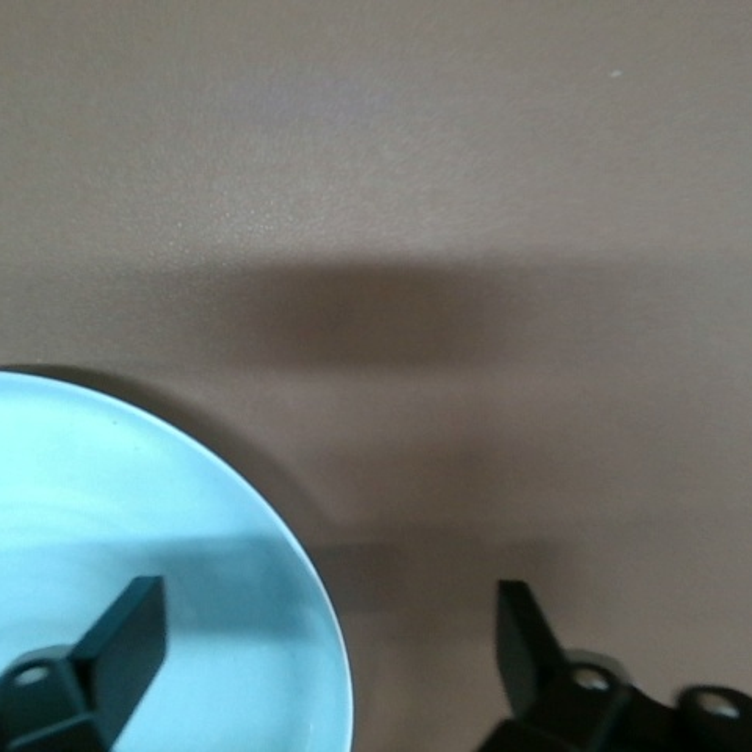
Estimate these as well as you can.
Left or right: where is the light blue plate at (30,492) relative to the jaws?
left
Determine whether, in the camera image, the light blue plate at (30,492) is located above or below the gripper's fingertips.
above
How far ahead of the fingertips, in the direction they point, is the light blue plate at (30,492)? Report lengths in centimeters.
0.6
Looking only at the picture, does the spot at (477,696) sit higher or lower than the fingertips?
lower
